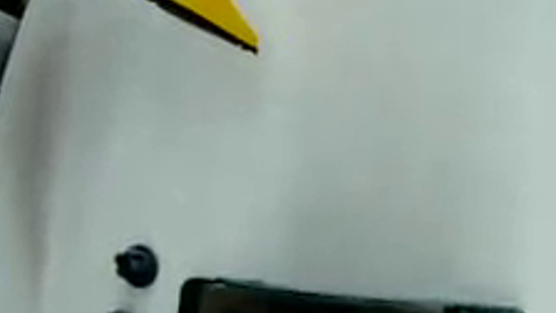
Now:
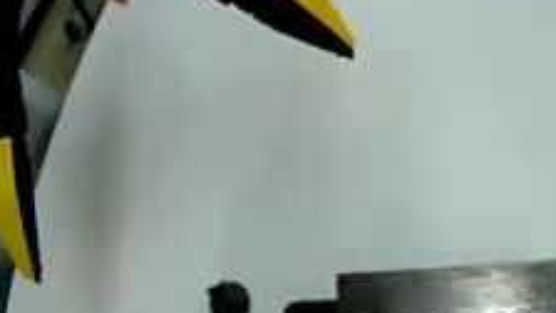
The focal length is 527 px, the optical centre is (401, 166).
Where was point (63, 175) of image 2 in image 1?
[9, 117]
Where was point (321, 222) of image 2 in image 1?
[231, 188]
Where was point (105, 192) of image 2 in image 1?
[45, 132]
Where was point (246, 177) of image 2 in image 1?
[167, 127]
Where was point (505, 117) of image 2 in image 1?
[456, 78]
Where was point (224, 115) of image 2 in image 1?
[156, 51]
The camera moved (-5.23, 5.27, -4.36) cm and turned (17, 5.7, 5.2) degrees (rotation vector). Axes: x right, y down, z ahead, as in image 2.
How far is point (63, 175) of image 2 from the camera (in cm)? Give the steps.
In image 1: (9, 117)
Lens distortion: too large to triangulate
Estimated depth ≈ 26.1 cm
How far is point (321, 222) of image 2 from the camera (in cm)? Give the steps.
In image 1: (231, 188)
Lens distortion: too large to triangulate
Estimated depth ≈ 23.9 cm
